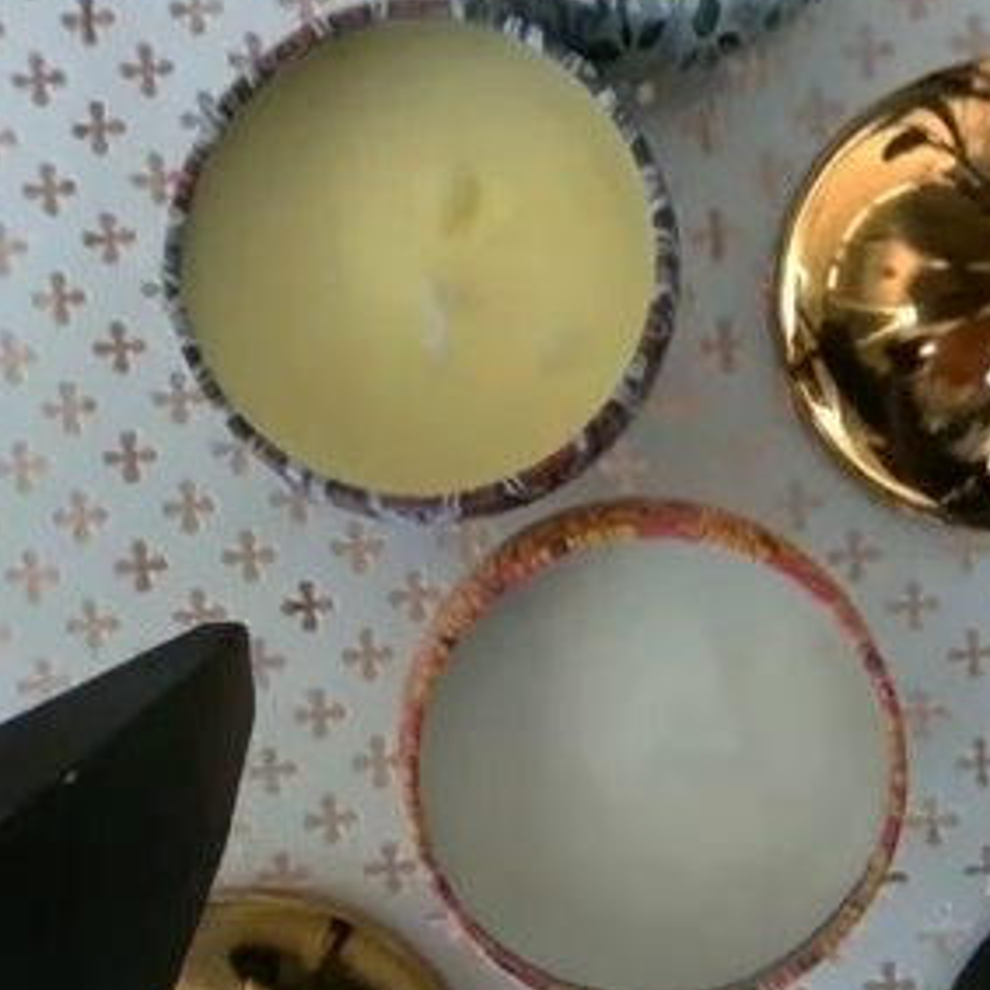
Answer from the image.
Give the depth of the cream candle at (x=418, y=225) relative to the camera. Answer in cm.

13.4 centimetres.

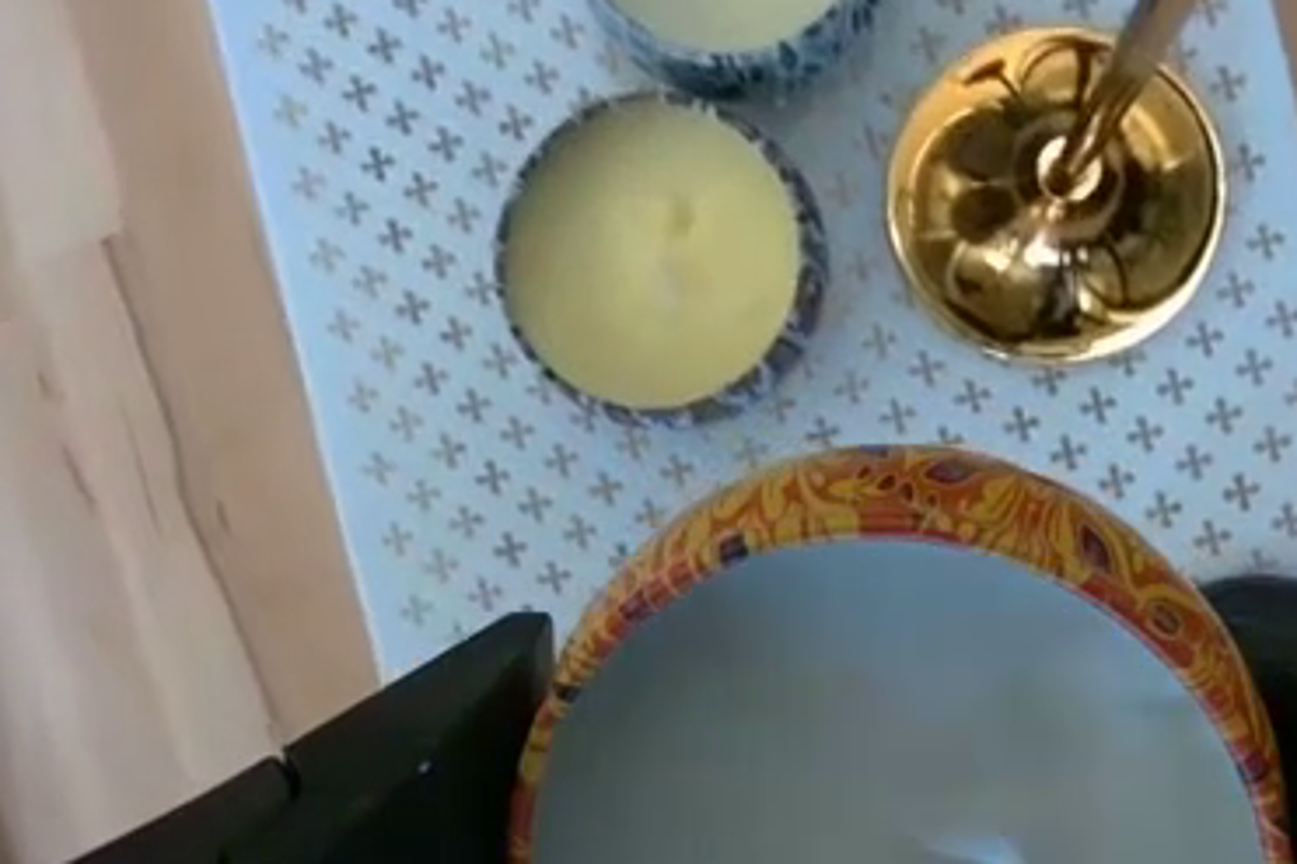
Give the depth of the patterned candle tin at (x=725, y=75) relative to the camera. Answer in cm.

20.9 centimetres.

